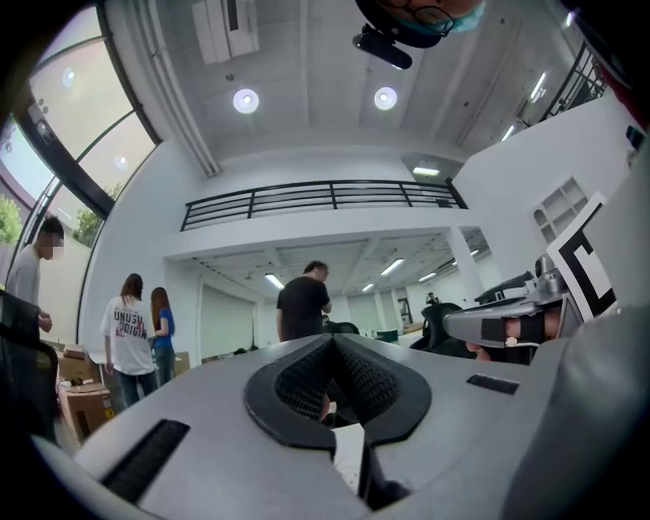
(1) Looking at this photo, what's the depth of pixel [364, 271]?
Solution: 457cm
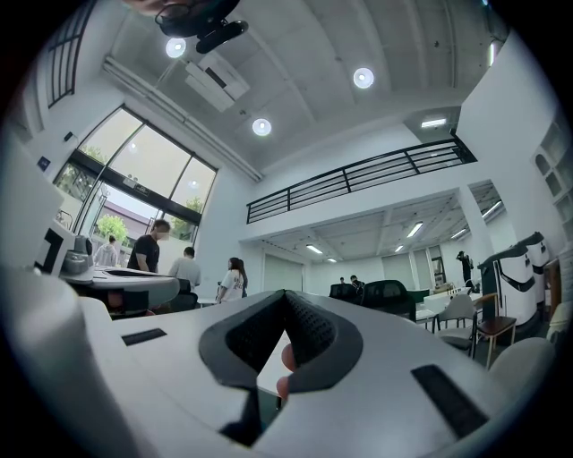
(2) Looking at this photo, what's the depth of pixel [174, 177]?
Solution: 267cm
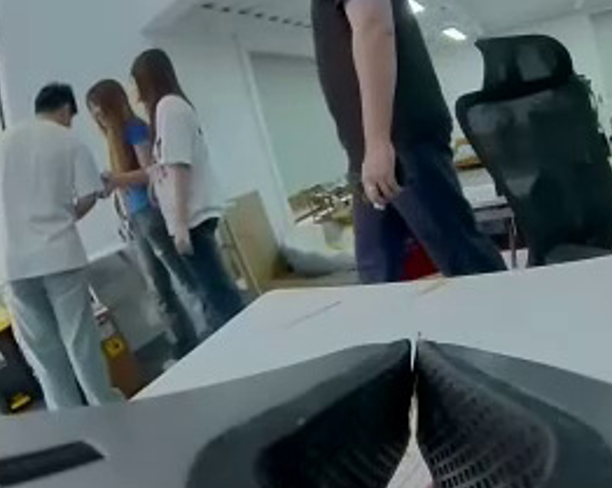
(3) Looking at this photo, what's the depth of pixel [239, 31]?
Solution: 337cm
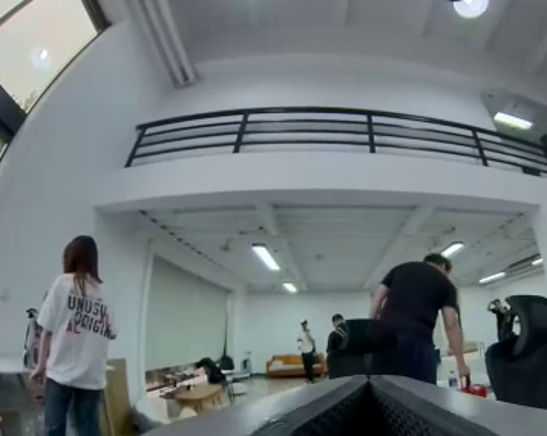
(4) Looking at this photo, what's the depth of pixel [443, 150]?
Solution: 218cm
